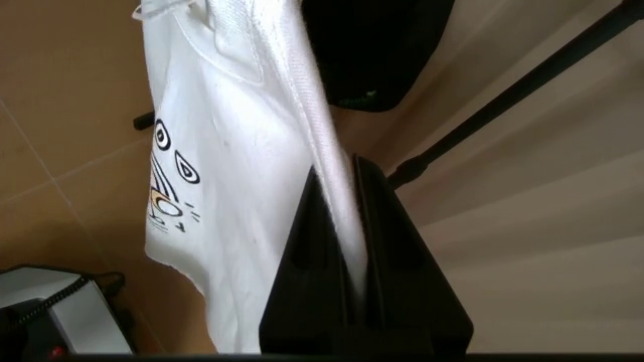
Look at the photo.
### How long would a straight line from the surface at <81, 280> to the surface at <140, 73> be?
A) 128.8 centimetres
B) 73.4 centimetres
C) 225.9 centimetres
B) 73.4 centimetres

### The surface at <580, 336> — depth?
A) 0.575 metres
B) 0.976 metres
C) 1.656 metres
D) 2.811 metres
B) 0.976 metres

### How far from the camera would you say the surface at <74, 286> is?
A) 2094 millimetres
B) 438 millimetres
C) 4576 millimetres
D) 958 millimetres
D) 958 millimetres

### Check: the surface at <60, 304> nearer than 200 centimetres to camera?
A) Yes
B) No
A) Yes

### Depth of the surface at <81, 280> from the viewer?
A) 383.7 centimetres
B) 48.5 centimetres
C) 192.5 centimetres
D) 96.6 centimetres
D) 96.6 centimetres

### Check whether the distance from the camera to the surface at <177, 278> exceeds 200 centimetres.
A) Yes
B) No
B) No

